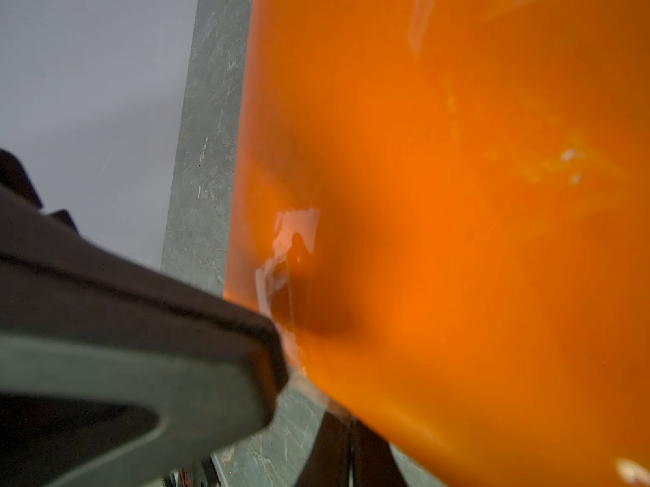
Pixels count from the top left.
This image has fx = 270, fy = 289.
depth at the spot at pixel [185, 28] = 49.7cm
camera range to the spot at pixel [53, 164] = 46.4cm
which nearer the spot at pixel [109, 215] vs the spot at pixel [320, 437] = the spot at pixel [320, 437]
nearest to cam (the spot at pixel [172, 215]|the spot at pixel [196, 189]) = the spot at pixel [196, 189]
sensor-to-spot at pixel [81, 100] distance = 46.0cm
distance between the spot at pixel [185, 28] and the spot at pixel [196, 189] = 29.9cm
